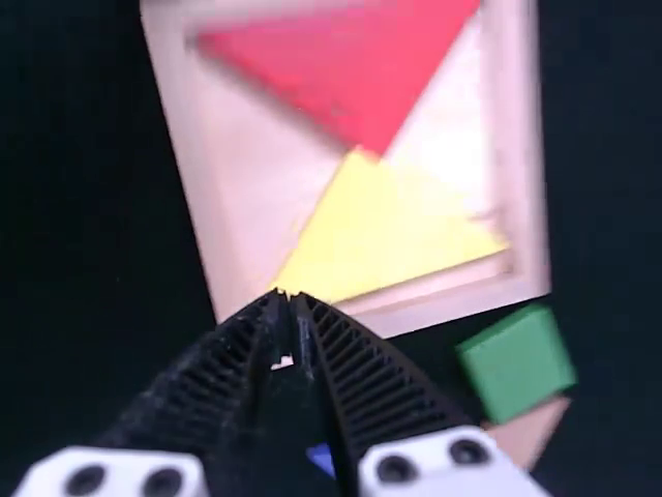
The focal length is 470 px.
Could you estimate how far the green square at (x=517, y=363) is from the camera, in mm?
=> 184 mm.
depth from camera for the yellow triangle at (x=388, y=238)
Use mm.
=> 178 mm.
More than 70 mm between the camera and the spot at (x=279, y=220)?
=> Yes.
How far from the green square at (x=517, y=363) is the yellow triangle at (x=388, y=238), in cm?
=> 7.1 cm.
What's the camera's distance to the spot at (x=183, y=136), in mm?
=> 157 mm.
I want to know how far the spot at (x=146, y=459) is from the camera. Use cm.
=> 7.5 cm.
